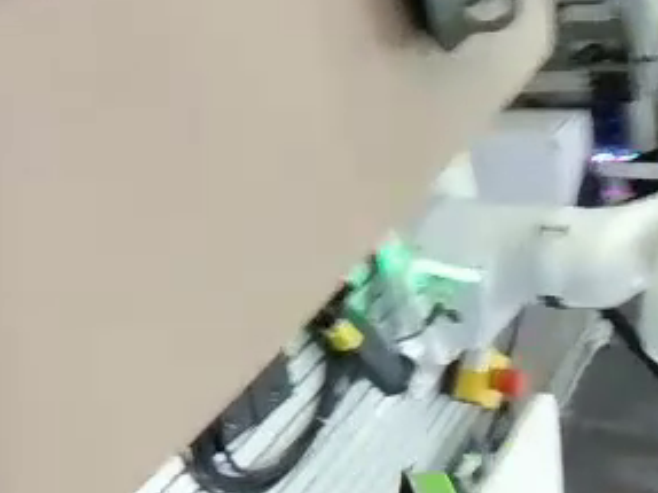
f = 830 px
Estimate how far the spot at pixel [576, 416] lies from the spot at pixel [218, 205] in the physical scene. A rough figure will do.
3.82 m.

Can you tell me whether the spot at pixel [5, 381] or the spot at pixel [218, 205] is closer to the camera?
The spot at pixel [5, 381].

Please compare the spot at pixel [576, 416] and the spot at pixel [457, 326] and say which is nearer to the camera.
The spot at pixel [457, 326].

Which has the larger distance to the camera, the spot at pixel [459, 193] or the spot at pixel [260, 152]?
The spot at pixel [459, 193].

